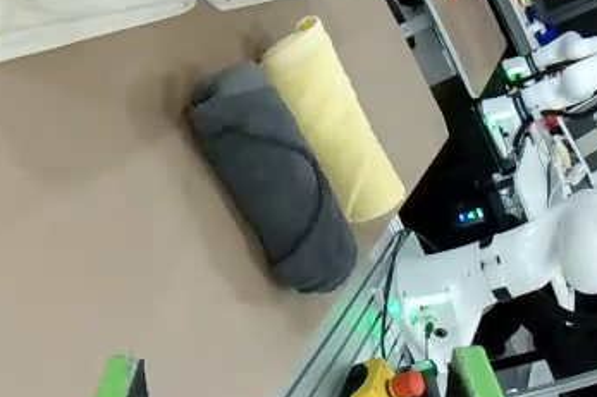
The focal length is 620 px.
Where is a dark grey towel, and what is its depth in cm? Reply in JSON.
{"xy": [258, 152], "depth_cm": 49.9}
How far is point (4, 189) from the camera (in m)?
0.36
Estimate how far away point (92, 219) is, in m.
0.41
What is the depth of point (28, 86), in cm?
39.6
